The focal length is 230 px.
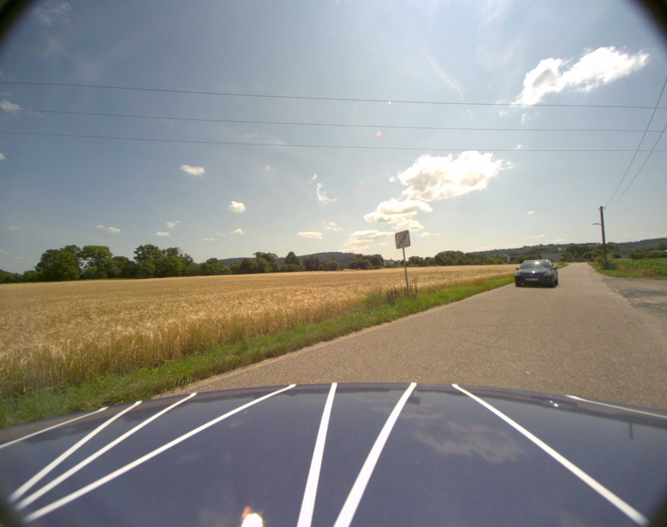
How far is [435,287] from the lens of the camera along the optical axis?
12.6m

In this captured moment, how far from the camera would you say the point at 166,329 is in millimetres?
4639

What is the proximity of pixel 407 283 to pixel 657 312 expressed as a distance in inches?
351

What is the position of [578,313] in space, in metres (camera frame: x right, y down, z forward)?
(7.54, 1.46, 7.26)

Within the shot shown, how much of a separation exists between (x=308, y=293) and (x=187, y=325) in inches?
217

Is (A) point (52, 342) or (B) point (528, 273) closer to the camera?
(A) point (52, 342)

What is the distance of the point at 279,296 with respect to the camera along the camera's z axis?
9611mm

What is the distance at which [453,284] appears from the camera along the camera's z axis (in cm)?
1381

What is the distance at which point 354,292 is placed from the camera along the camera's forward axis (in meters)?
11.6

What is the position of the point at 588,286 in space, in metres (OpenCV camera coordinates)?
(15.46, 1.22, 14.28)

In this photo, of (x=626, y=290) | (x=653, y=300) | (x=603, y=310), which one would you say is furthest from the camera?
(x=626, y=290)

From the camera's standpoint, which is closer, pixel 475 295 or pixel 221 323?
pixel 221 323

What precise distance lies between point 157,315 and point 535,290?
56.6ft

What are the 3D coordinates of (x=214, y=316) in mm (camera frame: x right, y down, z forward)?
(-3225, 1354, 6305)

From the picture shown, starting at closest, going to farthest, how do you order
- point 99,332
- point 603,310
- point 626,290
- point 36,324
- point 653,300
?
point 99,332 < point 36,324 < point 603,310 < point 653,300 < point 626,290

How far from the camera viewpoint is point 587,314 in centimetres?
716

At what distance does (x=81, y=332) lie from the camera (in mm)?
4944

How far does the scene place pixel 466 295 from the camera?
10.5 meters

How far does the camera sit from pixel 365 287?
1286cm

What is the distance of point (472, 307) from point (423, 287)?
3.24m

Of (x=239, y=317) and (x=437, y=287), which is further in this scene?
(x=437, y=287)

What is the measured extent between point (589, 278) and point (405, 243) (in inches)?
803

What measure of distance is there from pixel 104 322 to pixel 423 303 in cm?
941
